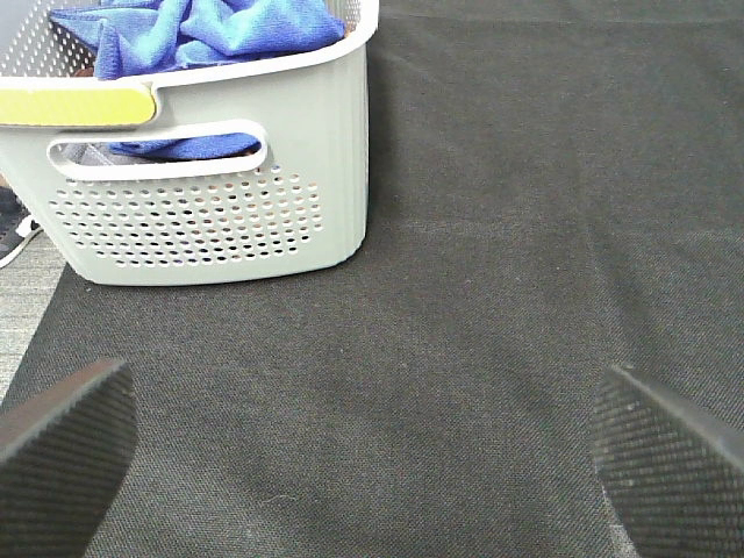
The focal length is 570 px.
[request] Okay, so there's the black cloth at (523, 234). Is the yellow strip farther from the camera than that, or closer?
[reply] Closer.
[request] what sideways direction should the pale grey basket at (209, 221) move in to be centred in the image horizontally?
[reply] Right.
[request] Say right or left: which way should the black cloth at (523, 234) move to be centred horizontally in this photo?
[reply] Left.
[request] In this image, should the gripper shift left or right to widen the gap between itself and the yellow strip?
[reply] Right.
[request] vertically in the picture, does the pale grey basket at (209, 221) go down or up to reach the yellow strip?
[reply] Up.
